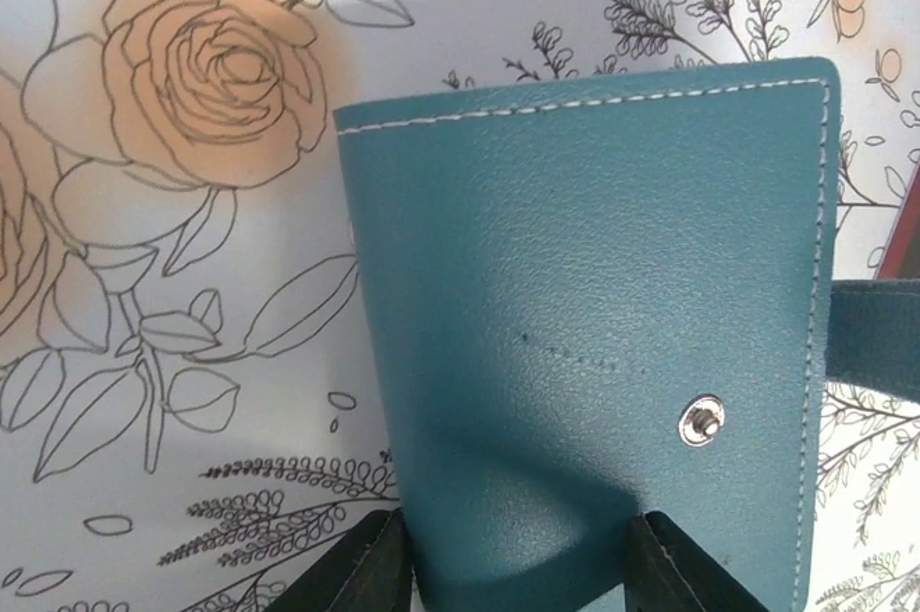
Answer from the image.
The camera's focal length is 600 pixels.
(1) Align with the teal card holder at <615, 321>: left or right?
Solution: Right, as far as I can tell.
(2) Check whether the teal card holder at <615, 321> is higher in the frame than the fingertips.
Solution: Yes.
